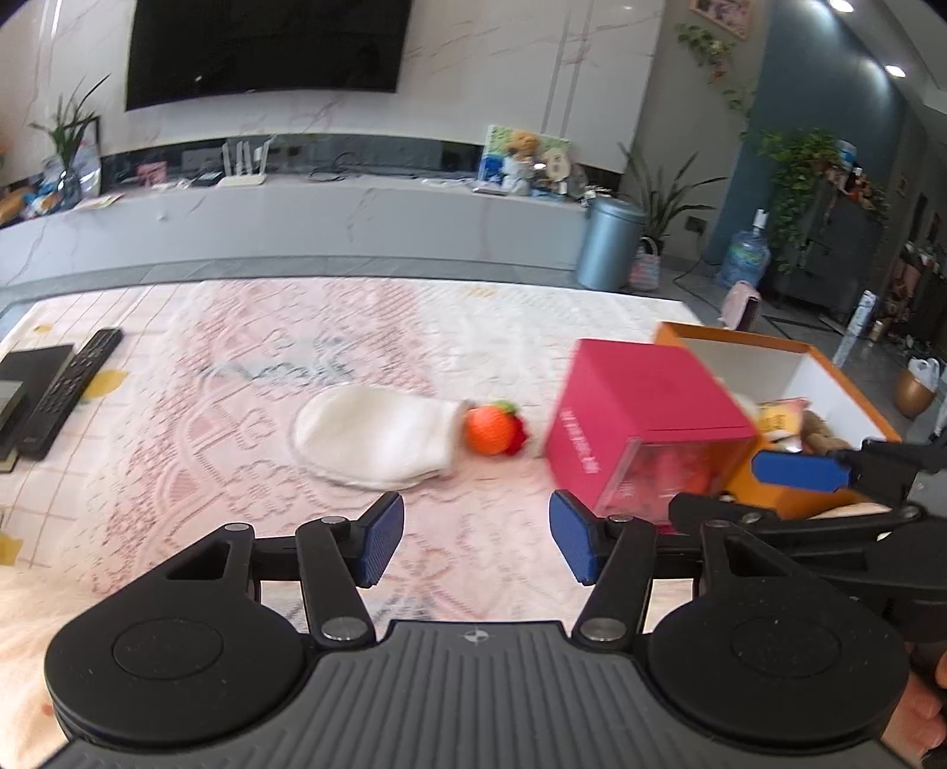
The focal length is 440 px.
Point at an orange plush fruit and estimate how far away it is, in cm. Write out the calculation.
Position in the image: (494, 429)
Opposite edges: (464, 430), (515, 430)
Size in pixels = 515 - 464 = 51 px
Real size ~ 4.2 cm
Depth = focal length * real size / size in pixels = 440 * 4.2 / 51 = 36.2 cm
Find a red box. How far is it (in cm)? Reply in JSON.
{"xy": [639, 408], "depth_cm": 27.2}
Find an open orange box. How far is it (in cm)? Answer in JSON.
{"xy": [817, 355], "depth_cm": 45.3}
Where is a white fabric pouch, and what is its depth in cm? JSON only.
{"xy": [373, 438], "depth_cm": 36.6}
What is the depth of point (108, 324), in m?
0.428
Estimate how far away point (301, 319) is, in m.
0.501
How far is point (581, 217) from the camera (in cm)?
178.1
